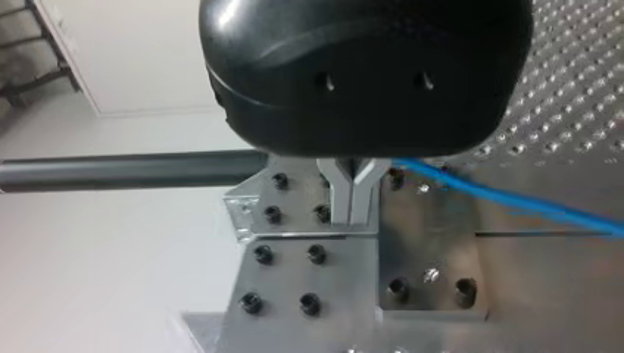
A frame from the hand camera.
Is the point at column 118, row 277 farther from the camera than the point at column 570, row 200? yes
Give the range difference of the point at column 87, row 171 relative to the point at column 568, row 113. 7.4 cm
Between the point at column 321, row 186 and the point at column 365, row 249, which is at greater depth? the point at column 321, row 186
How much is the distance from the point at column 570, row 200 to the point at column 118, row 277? 112.8 cm
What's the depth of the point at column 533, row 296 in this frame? 20.9 cm
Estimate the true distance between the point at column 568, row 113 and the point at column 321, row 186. 17.5 cm
